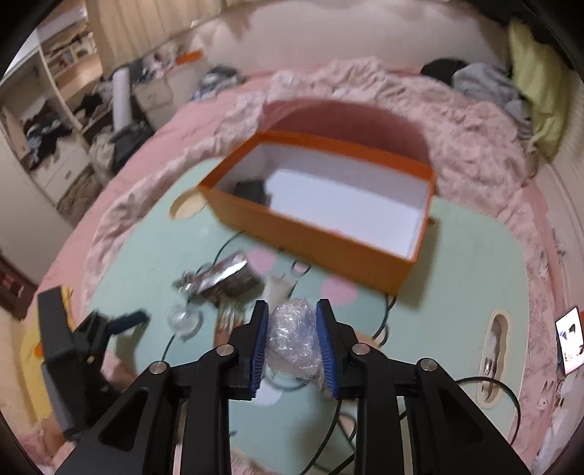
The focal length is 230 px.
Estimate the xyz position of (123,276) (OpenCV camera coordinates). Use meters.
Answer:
(-0.298, 0.061, 0.309)

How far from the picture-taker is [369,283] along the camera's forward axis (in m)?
0.208

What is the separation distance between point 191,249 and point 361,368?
0.923ft

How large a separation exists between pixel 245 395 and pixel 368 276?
0.163 metres

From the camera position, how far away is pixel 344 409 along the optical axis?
148 mm

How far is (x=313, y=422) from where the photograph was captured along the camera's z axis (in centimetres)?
14.5

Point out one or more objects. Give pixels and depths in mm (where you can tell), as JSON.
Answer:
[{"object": "crumpled clear plastic wad", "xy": [292, 336]}, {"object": "orange box", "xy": [310, 234], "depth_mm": 196}, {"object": "dark red cushion", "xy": [347, 121]}]

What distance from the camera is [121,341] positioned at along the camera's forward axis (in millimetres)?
237

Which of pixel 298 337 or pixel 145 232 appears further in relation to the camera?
pixel 145 232

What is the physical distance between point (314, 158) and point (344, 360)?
26.7 centimetres

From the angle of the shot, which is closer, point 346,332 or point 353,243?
point 346,332

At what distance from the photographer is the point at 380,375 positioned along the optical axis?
0.059 metres

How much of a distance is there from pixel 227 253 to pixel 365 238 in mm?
164

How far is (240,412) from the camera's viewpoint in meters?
0.161

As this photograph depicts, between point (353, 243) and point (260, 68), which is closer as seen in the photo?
point (353, 243)

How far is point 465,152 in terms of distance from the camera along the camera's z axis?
0.376 metres

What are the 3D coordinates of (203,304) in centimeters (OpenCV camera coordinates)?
(-10.3, 7.2, 23.9)

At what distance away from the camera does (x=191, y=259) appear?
28.2cm
